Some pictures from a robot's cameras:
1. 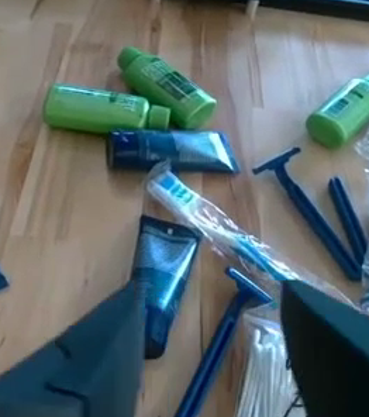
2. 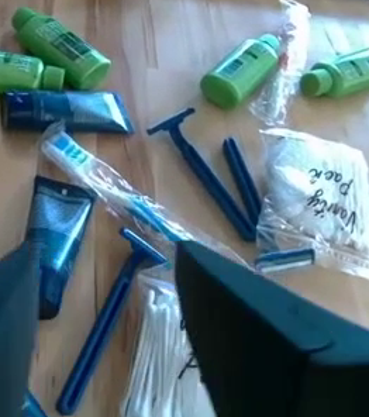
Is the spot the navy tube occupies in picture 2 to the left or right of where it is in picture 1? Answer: left
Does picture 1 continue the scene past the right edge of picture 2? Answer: no
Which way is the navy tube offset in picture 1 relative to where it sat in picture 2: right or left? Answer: right
